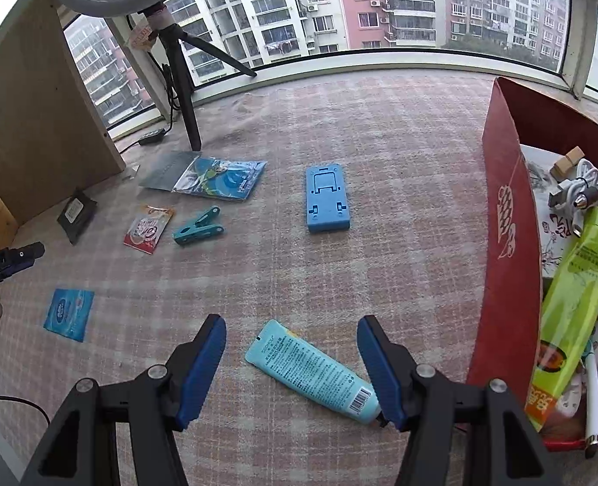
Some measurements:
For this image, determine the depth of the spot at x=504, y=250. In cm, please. 14.2
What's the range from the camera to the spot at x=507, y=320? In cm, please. 11.1
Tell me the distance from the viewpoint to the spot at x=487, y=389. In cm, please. 6.1
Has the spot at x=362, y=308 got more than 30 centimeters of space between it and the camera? No.
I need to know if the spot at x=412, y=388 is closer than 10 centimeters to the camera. Yes.
